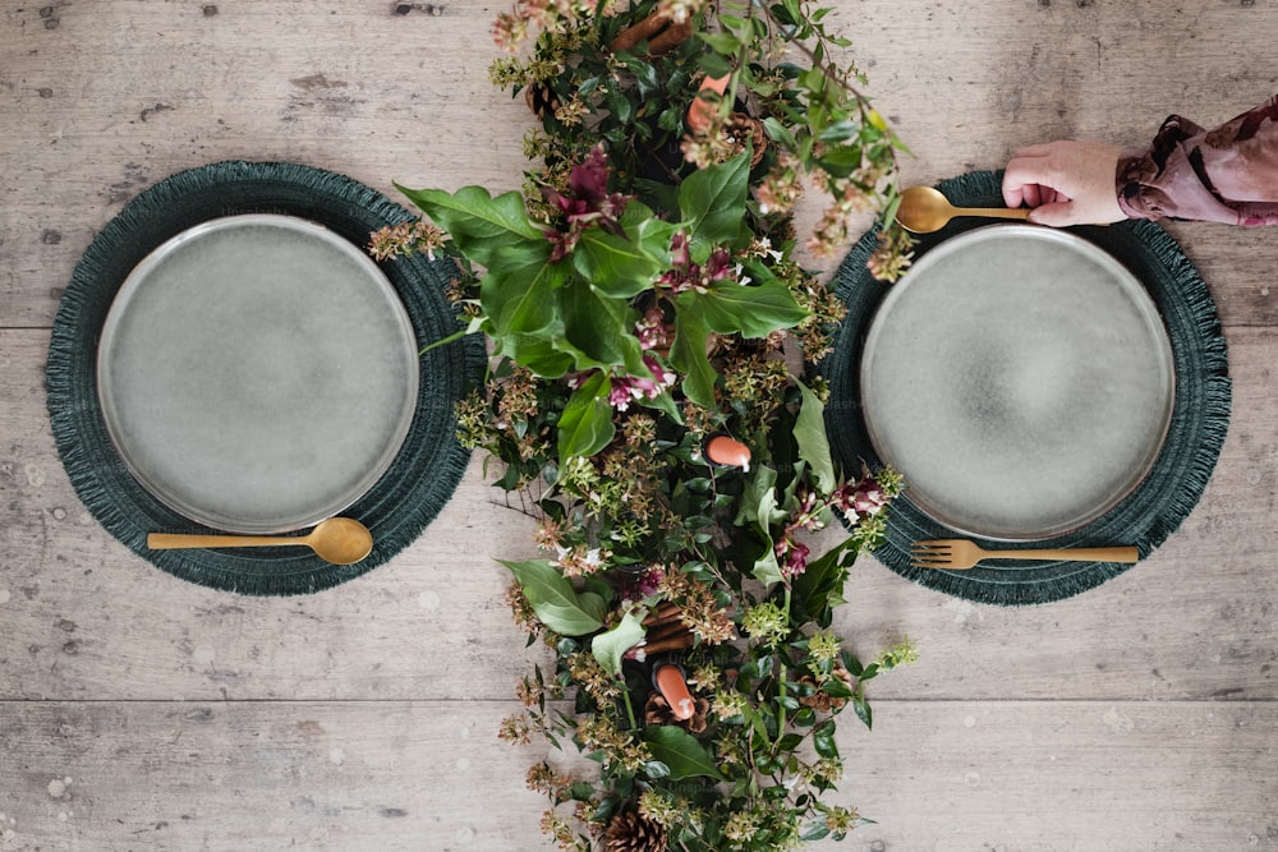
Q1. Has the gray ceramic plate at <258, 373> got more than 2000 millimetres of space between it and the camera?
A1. No

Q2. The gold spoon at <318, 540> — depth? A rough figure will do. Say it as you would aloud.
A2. Nine hundred sixty-six millimetres

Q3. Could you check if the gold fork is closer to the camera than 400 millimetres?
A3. No

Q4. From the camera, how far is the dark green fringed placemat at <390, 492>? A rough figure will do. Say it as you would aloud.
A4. Nine hundred eighty-three millimetres

